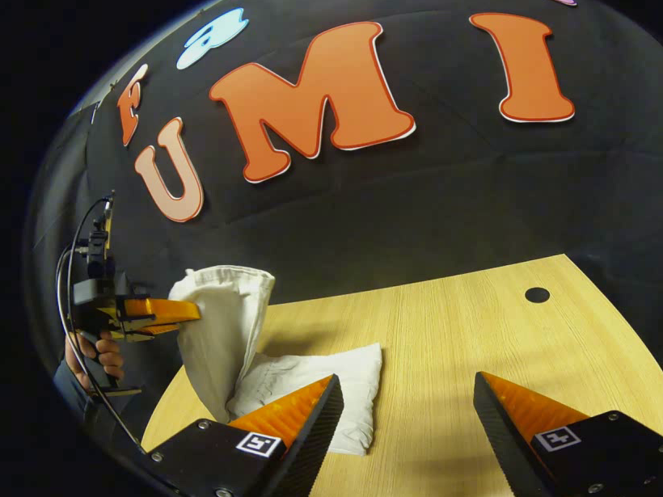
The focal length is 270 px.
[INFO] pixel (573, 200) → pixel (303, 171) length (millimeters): 597
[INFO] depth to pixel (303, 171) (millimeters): 512
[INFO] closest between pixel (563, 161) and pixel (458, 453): pixel (458, 453)
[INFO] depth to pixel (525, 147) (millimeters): 354
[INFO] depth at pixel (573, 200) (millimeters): 375
